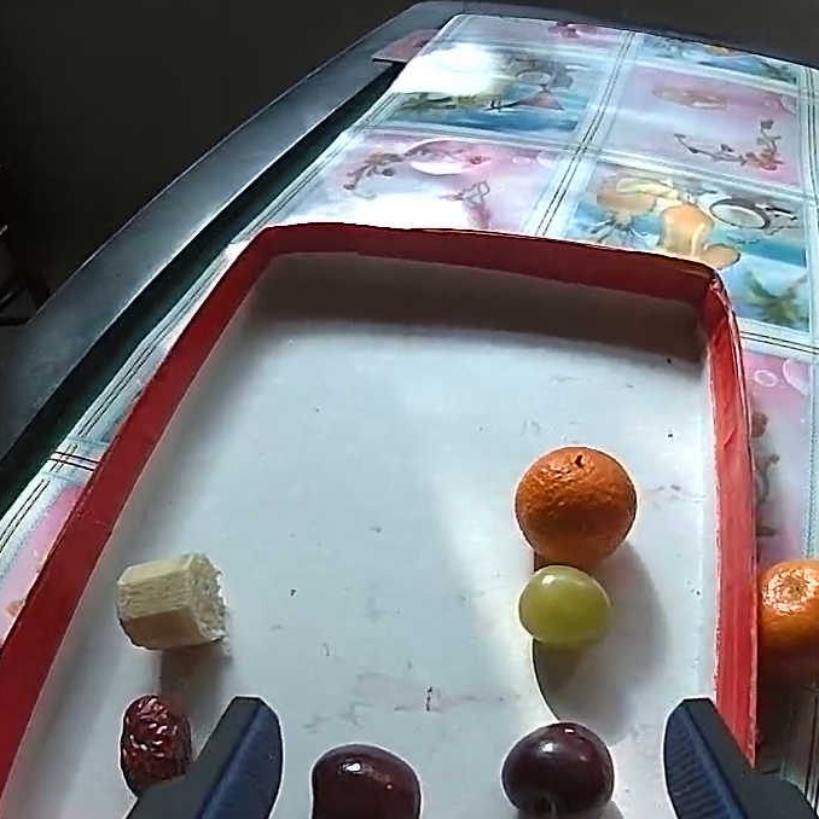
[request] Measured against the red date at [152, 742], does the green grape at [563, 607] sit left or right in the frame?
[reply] right
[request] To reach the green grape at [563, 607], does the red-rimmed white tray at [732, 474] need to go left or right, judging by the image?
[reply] left
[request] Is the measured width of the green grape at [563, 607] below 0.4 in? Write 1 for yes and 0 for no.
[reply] 0
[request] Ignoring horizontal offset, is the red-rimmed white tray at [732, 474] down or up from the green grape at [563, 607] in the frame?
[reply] up
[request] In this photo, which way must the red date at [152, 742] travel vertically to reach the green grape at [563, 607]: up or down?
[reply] up
